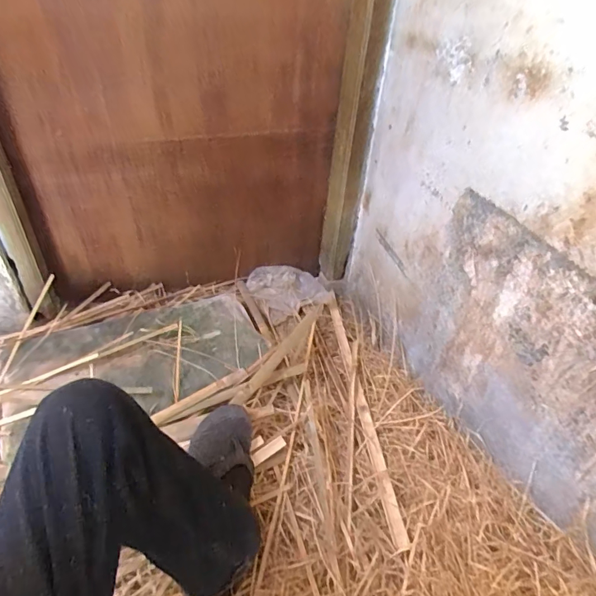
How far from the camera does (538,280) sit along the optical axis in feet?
2.139

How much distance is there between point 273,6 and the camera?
3.347ft

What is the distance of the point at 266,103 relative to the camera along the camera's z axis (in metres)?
1.182

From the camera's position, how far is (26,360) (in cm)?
96.5

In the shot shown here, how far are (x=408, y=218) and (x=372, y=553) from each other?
690mm

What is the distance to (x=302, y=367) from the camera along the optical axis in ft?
3.320

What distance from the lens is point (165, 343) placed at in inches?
40.96

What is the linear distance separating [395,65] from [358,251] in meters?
0.507

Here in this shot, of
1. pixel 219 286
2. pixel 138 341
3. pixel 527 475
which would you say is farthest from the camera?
pixel 219 286

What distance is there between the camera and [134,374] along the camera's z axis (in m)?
0.961

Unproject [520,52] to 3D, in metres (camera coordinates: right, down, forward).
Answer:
(0.321, -0.355, 0.617)

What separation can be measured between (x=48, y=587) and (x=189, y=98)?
1.108 meters

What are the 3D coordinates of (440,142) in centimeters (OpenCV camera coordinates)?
(27.3, -29.8, 81.9)

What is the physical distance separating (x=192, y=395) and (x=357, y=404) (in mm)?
371

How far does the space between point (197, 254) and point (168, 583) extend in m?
1.025

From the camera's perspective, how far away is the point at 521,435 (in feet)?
2.398

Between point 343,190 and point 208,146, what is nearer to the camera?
point 208,146

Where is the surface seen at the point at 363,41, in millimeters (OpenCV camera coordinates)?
(147, -580, 956)

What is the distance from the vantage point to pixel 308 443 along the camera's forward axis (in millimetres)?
902

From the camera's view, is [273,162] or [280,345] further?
[273,162]

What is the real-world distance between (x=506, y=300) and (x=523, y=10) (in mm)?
428

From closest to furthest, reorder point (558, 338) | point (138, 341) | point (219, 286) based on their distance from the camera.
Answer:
1. point (558, 338)
2. point (138, 341)
3. point (219, 286)

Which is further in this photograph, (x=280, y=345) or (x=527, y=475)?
(x=280, y=345)
